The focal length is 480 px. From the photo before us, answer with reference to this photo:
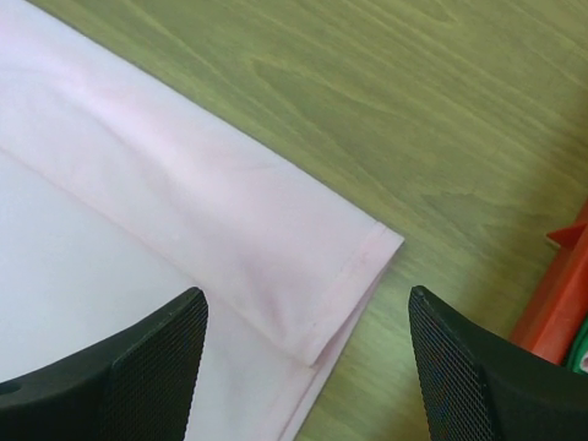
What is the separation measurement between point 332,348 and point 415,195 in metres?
0.10

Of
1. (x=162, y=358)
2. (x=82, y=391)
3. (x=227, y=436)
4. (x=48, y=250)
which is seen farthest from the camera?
(x=48, y=250)

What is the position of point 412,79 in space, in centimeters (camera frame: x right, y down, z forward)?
(7.4, -8.8, 29.7)

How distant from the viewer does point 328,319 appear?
264 millimetres

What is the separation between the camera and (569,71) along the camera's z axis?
0.965 feet

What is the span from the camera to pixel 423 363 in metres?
0.13

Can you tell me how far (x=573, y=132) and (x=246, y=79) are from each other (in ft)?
0.67

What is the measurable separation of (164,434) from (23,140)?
0.25 meters

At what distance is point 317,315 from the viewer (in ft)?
0.89

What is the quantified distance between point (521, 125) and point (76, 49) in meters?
0.28

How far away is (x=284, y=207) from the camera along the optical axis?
28.4 centimetres

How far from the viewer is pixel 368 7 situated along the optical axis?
306 mm

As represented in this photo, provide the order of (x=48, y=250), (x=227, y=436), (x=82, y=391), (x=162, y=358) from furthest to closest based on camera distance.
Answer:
(x=48, y=250), (x=227, y=436), (x=162, y=358), (x=82, y=391)

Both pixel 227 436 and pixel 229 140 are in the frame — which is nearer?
pixel 227 436

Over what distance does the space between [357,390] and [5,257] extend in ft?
0.71

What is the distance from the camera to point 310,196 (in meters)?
0.28

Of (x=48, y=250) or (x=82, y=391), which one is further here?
(x=48, y=250)

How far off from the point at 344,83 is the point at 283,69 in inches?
1.53

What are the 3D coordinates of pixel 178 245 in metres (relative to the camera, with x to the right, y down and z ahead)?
(-0.067, 0.015, 0.283)

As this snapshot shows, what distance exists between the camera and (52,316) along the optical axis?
280 mm

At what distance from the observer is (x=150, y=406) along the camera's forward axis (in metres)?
0.10

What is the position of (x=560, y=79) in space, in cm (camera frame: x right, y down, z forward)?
(16.8, -8.9, 29.4)
